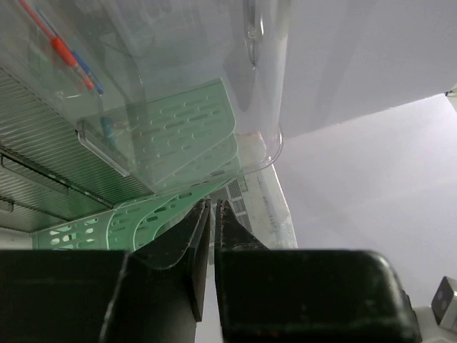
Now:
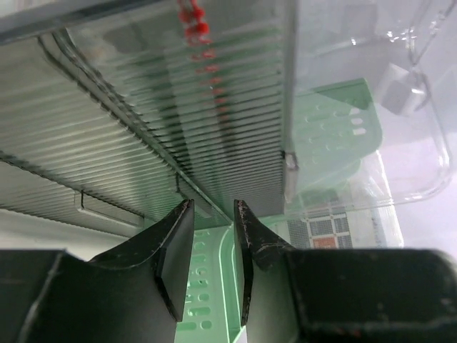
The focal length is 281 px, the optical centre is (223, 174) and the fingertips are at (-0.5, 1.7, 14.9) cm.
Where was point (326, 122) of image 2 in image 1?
[192, 116]
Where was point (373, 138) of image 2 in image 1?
[227, 124]
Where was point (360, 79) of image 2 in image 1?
[218, 79]
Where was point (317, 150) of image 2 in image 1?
[184, 139]
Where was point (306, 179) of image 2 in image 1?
[177, 164]
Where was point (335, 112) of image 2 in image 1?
[199, 107]
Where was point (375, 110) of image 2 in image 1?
[229, 102]
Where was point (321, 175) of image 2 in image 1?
[188, 160]
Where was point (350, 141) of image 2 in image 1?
[211, 129]
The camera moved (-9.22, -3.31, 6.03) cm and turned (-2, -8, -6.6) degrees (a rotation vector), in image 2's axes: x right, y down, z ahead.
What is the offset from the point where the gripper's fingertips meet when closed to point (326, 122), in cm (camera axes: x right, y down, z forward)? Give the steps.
Match in image 1: (192, 116)
Lens distortion: small
Without the rotation = (192, 116) rotated by (2, 8, 6.6) degrees = (239, 105)
Shift in x = 239 - 326 = -87 px
Pixels from centre = 239 - 223 = 16 px
Depth = (focal length * move right - pixels from centre * move ahead) / shift = (281 * (-9.22) - 16 * 6.03) / (-87) = (-2590.82 - 96.48) / (-87) = -2687.3 / (-87) = 30.9 cm
Right of the camera = (x - centre x) * depth / focal length = (326 - 223) * 30.9 / 281 = 11.3 cm
Down from the camera = (y - centre y) * depth / focal length = (122 - 174) * 30.9 / 281 = -5.7 cm
From the fingertips = (right, down, depth) - fingertips = (11.3, -5.7, 30.9) - (-0.5, 1.7, 14.9) = (11.8, -7.4, 16.0) cm
Would the fingertips close on that exact spot? no
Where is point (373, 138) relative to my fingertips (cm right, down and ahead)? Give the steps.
Match in image 1: (227, 124)
Lens distortion: small
Without the rotation = (227, 124) rotated by (2, 8, 6.6) degrees = (273, 116)
Shift in x = 273 - 373 = -100 px
Pixels from centre = 273 - 223 = 50 px
Depth = (focal length * move right - pixels from centre * move ahead) / shift = (281 * (-9.22) - 50 * 6.03) / (-100) = (-2590.82 - 301.5) / (-100) = -2892.32 / (-100) = 28.9 cm
Right of the camera ~ 15.6 cm
Down from the camera ~ -3.7 cm
From the fingertips = (right, down, depth) - fingertips = (15.6, -3.7, 28.9) - (-0.5, 1.7, 14.9) = (16.1, -5.4, 14.0) cm
Would the fingertips close on that exact spot? no
